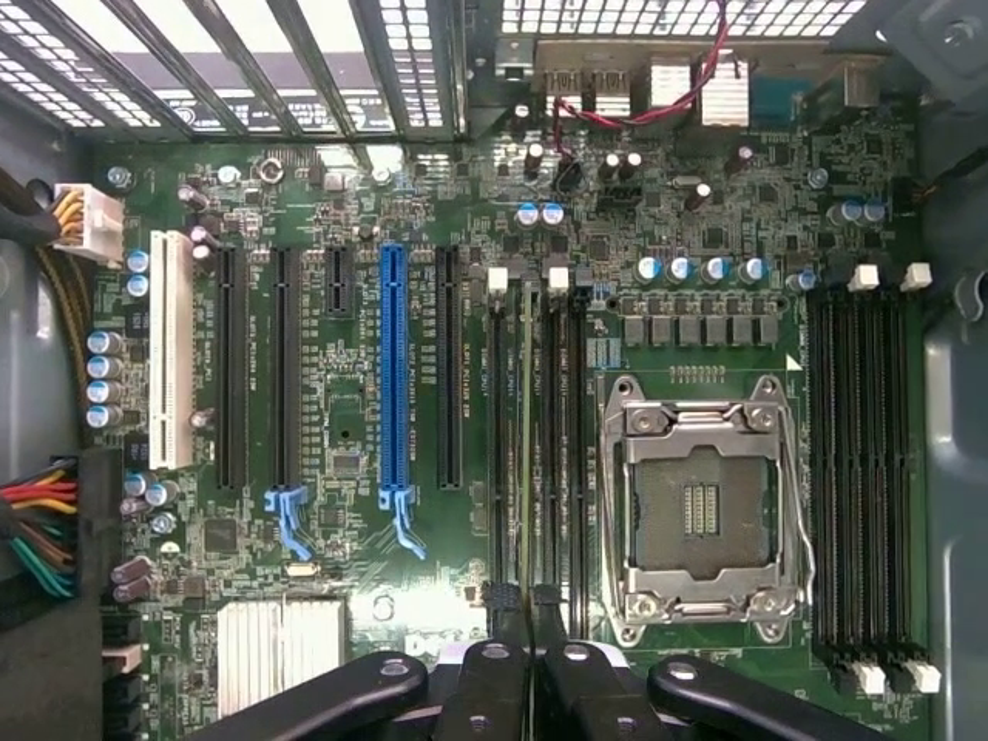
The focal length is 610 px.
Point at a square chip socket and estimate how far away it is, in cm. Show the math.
Pixel: (704, 536)
Endpoints: (703, 401), (709, 621)
Size in pixels = √((709 - 703)² + (621 - 401)²) = 220 px
Actual size ≈ 8.4 cm
Depth = focal length × actual size / size in pixels = 610 × 8.4 / 220 = 23.3 cm
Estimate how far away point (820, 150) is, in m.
0.240
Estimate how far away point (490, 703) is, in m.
0.083
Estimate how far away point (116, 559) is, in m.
0.223
